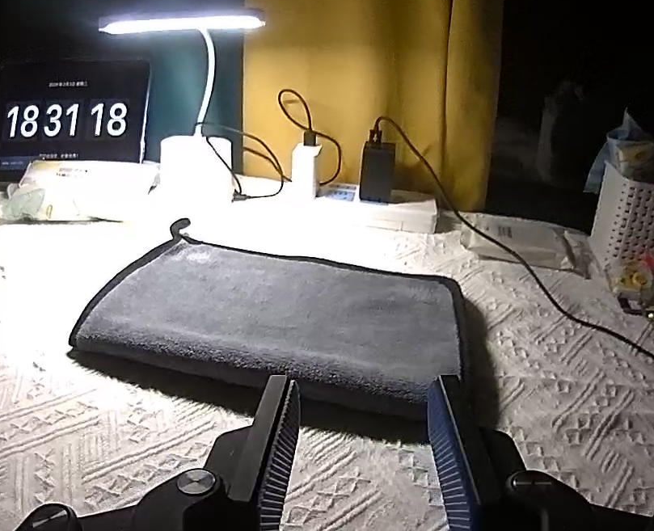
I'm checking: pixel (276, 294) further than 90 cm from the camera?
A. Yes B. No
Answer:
B
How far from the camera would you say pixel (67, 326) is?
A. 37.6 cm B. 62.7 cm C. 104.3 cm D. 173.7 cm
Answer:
A
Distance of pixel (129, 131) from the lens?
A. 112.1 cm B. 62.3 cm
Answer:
B
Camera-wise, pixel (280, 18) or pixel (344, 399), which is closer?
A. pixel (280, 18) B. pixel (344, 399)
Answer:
B
